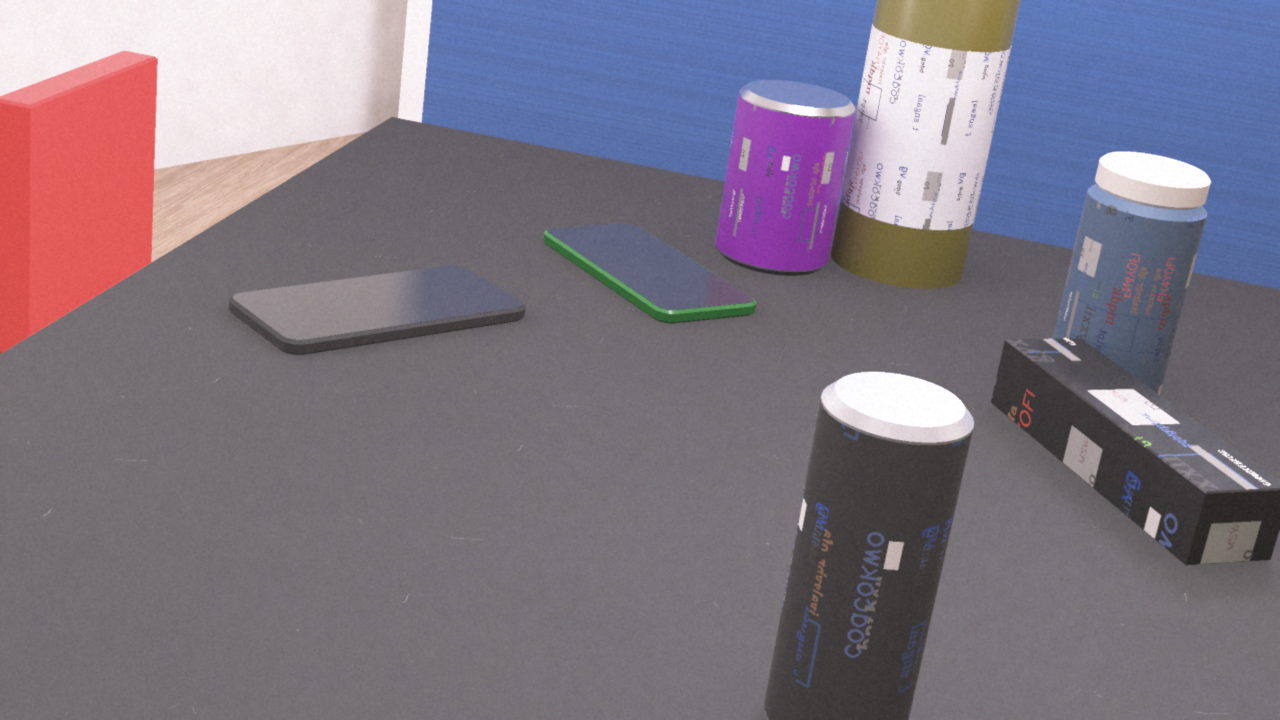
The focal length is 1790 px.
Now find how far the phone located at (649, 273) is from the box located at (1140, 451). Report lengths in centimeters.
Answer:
33.8
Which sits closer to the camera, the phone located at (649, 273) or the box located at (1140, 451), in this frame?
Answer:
box
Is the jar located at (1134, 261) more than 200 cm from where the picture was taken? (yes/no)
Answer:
No.
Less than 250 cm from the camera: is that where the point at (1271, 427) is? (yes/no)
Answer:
Yes.
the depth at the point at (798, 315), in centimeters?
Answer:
107.5
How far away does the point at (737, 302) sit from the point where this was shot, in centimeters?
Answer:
105.8
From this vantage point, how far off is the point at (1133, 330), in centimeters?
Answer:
97.7
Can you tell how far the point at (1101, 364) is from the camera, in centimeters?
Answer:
95.3
